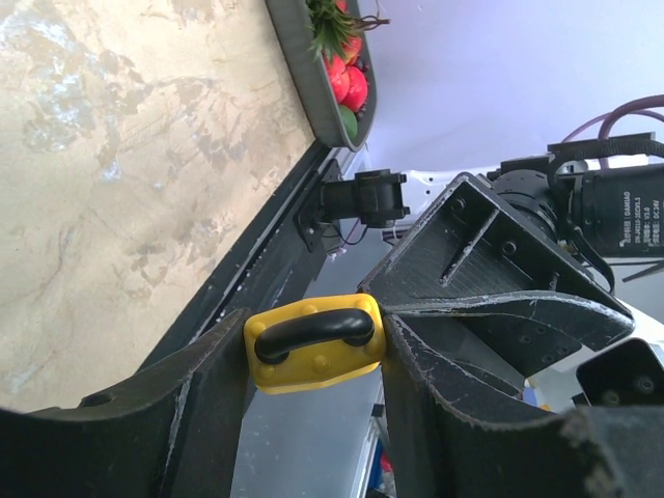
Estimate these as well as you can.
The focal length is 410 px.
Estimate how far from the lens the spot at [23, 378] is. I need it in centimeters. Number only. 26
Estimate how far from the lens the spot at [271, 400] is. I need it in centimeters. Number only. 51
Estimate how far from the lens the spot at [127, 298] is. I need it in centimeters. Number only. 33
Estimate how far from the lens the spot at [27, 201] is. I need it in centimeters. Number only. 26
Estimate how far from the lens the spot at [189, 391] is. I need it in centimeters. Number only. 8
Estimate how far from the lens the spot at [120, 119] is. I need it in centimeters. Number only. 33
